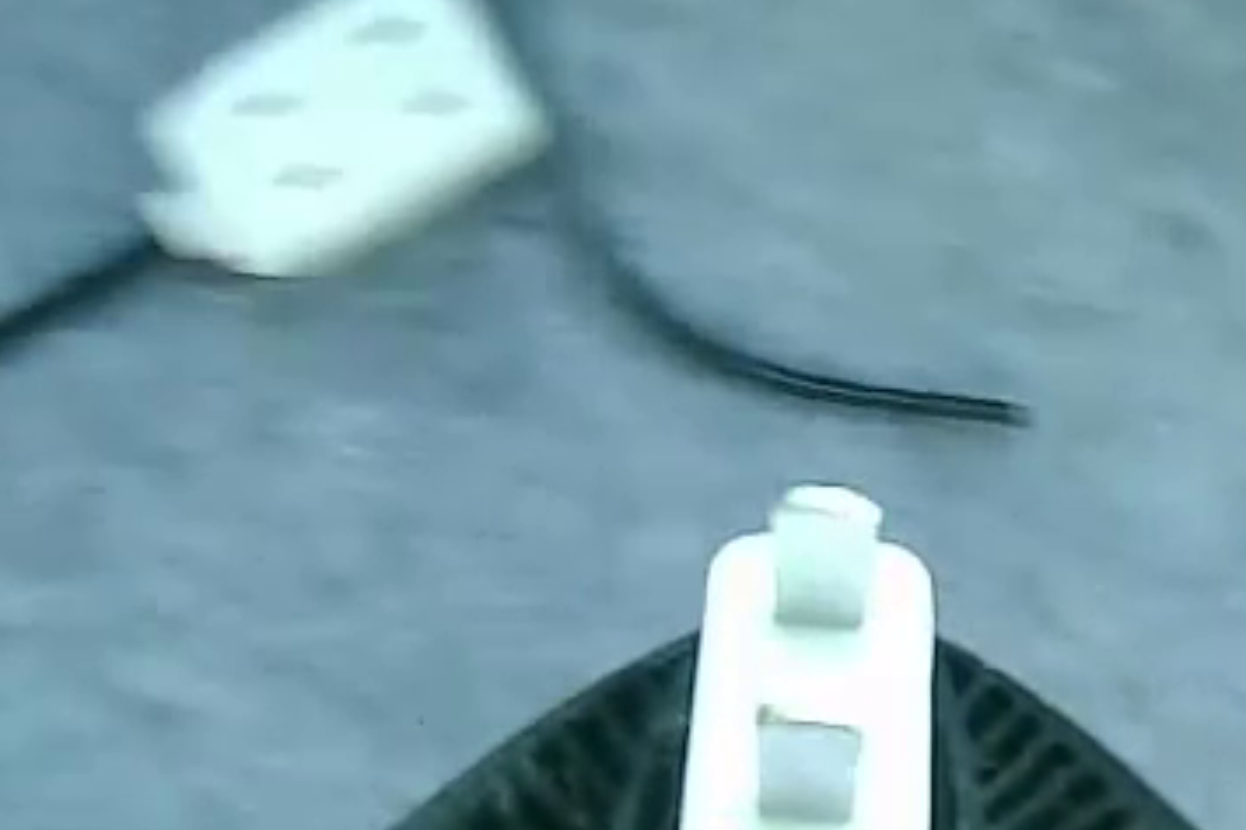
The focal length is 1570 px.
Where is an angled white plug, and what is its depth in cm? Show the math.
Position in the image: (376, 106)
Edge pixels: (151, 231), (499, 35)
Size in the image = √((499 − 151)² + (231 − 35)²) = 399 px
Physical size ≈ 6.4 cm
Distance from the camera = focal length × physical size ÷ size in the image = 1570 × 6.4 ÷ 399 = 25.2 cm
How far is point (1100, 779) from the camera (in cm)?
11.3
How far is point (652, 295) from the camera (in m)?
0.255
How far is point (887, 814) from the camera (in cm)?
11.3
